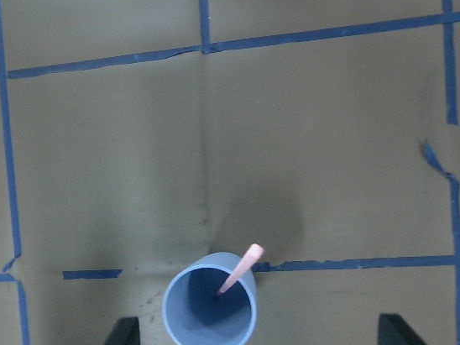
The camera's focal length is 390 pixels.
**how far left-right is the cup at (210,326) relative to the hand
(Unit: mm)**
With respect to the gripper tips, the lateral displacement of the cup at (210,326) is 30 mm to the left.

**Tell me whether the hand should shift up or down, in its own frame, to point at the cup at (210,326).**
To aim directly at the cup at (210,326), the end effector must shift, in its own frame, down.

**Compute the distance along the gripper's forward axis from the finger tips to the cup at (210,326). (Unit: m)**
The remaining forward travel before the fingers are even with the cup at (210,326) is 0.206 m.

